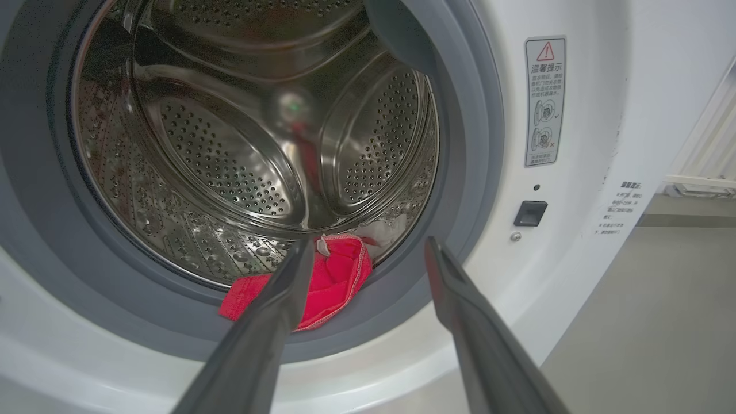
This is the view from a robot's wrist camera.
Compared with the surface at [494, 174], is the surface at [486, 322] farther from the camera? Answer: no
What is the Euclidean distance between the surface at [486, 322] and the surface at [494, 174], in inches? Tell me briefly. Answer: 6 in or so.
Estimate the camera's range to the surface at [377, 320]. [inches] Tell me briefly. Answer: About 10 in from the camera.
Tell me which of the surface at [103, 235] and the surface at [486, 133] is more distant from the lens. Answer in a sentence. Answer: The surface at [103, 235] is the farther one.
